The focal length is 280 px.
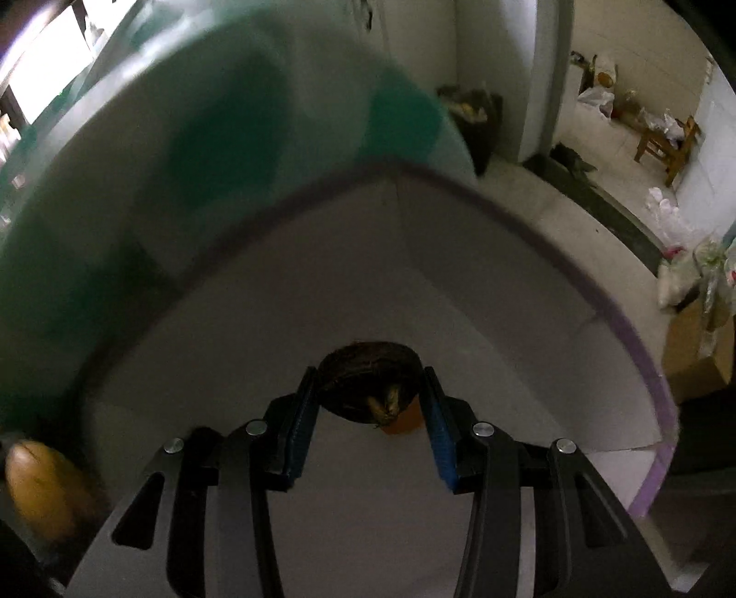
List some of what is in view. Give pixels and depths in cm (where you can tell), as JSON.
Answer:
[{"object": "desk", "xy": [184, 138]}, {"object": "dark wrinkled fruit", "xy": [368, 373], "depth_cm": 9.9}, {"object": "yellow-brown fruit", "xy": [37, 488]}, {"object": "small orange fruit", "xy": [405, 421], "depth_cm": 18.9}]

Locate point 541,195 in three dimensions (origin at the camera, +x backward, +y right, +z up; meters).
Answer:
(-0.883, 0.652, 0.422)

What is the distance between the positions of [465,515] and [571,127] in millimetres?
1892

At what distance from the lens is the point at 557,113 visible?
78.6cm

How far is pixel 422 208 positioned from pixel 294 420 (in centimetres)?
16.2

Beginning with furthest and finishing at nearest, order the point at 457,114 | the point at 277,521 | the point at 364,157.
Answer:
the point at 457,114
the point at 277,521
the point at 364,157

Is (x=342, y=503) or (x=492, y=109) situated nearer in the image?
(x=342, y=503)

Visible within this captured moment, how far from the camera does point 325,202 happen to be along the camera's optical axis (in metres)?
0.171

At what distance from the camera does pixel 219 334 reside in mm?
192

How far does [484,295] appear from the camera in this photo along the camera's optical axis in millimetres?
197

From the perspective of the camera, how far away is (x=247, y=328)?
0.673ft

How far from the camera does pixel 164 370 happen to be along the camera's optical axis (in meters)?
0.176

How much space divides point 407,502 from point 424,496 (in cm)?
1.4

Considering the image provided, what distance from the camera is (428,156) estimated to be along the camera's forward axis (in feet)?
0.589

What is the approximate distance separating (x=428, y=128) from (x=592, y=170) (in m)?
1.401

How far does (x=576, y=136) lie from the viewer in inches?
42.38

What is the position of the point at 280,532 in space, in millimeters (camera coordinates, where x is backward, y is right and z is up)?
(-175, -76, -193)

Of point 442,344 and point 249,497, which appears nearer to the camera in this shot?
point 249,497
